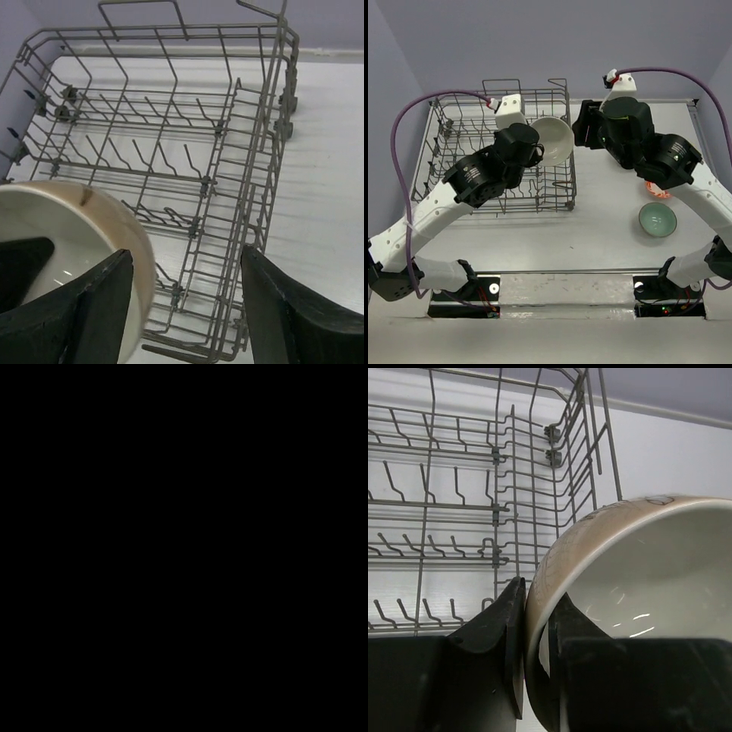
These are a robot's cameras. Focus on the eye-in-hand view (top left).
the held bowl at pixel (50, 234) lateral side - left
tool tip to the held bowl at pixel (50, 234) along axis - 2.1 inches
